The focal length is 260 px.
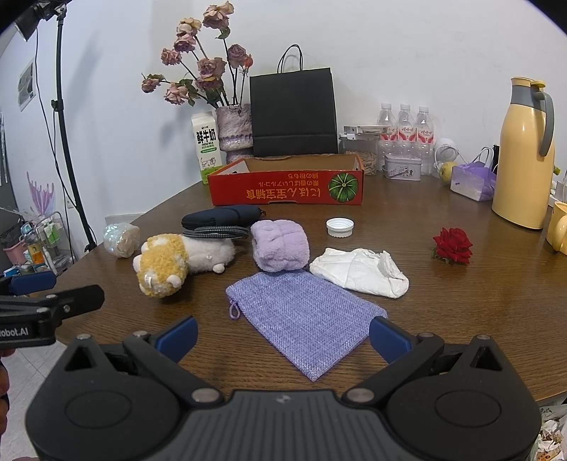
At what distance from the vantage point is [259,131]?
2.401ft

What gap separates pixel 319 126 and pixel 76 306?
0.718m

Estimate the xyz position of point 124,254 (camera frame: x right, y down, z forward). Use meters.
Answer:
(-0.264, -0.002, 0.378)

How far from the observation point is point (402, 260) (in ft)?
1.028

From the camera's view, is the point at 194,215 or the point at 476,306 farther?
the point at 194,215

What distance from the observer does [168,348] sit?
3.77 inches

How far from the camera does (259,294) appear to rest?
26.7 centimetres

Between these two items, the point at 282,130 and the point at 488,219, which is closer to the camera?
the point at 488,219

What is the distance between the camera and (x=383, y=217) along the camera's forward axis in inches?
17.26

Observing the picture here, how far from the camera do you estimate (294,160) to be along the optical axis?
0.695 m

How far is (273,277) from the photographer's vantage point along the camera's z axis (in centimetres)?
29.0

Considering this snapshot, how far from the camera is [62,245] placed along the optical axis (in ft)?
4.432

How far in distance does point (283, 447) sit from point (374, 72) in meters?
0.903

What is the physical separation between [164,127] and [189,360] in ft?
3.297

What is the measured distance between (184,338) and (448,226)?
17.35 inches

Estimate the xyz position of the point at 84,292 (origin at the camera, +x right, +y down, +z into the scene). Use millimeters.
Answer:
(-140, 26, 144)

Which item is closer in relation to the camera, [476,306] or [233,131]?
[476,306]
